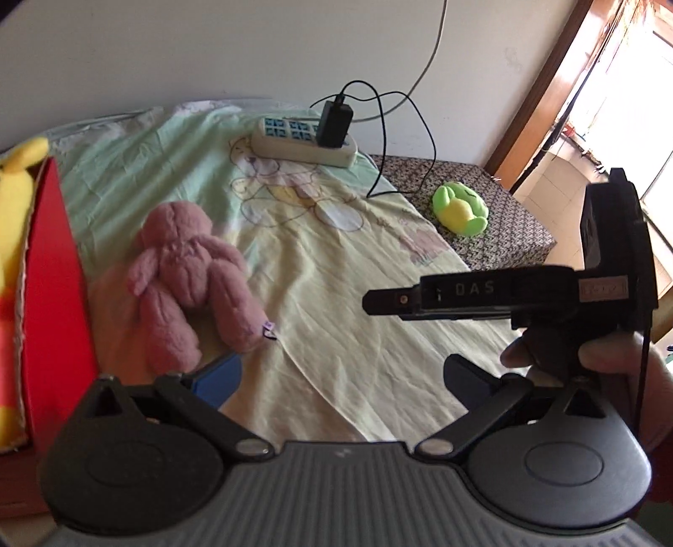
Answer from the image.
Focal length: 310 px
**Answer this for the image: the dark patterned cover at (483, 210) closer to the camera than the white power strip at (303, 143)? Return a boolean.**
False

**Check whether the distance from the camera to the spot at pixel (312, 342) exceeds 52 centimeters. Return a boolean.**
False

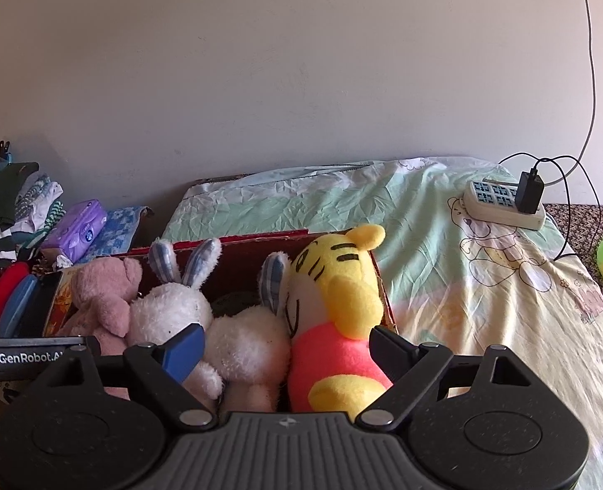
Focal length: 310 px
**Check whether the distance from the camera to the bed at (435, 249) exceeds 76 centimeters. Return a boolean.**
False

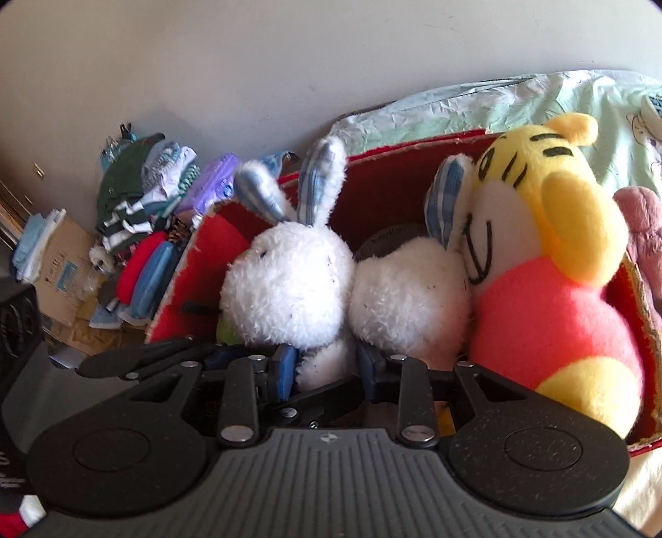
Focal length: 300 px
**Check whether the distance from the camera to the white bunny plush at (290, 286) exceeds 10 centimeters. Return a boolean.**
True

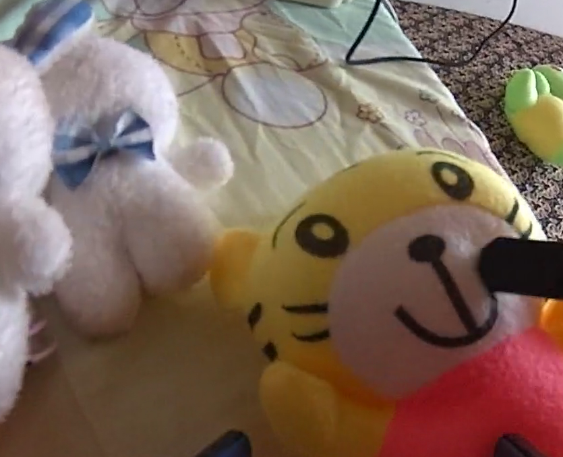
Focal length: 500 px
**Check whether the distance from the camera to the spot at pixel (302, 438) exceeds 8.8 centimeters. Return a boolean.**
True

